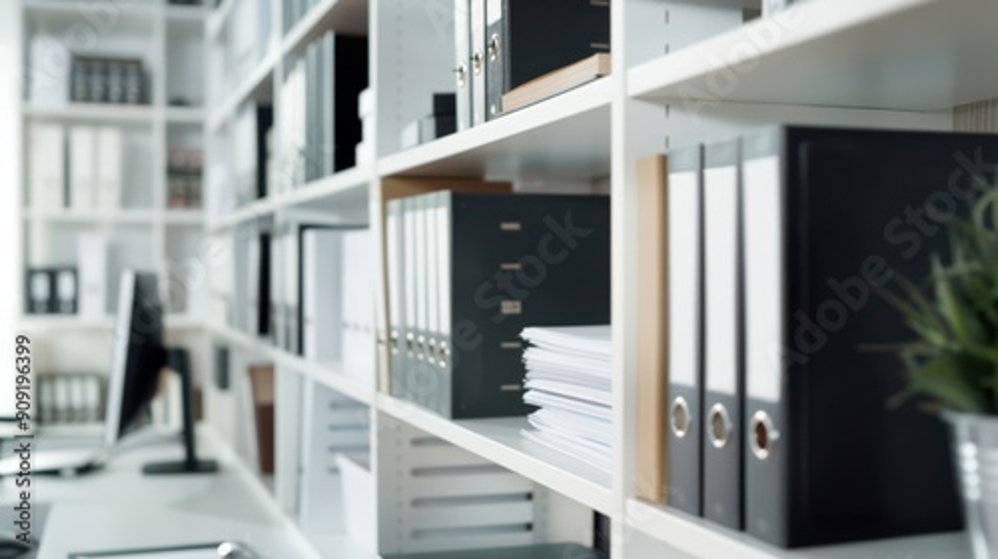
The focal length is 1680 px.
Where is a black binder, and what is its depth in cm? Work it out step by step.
Location: (719, 336)
Edges: (719, 144), (723, 524)
Size in the image = sqrt((723 - 719)**2 + (524 - 144)**2) = 380 px
True size ~ 31.6 cm
Distance from the camera = focal length * true size / size in the image = 1680 * 31.6 / 380 = 139.7 cm
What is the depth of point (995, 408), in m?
1.202
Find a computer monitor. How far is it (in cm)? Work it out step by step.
Location: (146, 370)
Edges: (128, 270), (166, 472)
Size in the image = sqrt((166 - 128)**2 + (472 - 270)**2) = 206 px
True size ~ 40.8 cm
Distance from the camera = focal length * true size / size in the image = 1680 * 40.8 / 206 = 332.7 cm
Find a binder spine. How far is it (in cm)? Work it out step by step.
Location: (763, 338)
Edges: (763, 134), (771, 542)
Size in the image = sqrt((771 - 763)**2 + (542 - 134)**2) = 408 px
True size ~ 32.7 cm
Distance from the camera = focal length * true size / size in the image = 1680 * 32.7 / 408 = 134.6 cm
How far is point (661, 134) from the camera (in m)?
1.512
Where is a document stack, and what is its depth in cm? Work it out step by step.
Location: (571, 390)
Edges: (559, 328), (581, 460)
Size in the image = sqrt((581 - 559)**2 + (460 - 328)**2) = 134 px
True size ~ 13.9 cm
Distance from the camera = focal length * true size / size in the image = 1680 * 13.9 / 134 = 174.3 cm
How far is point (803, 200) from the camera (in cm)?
132.2
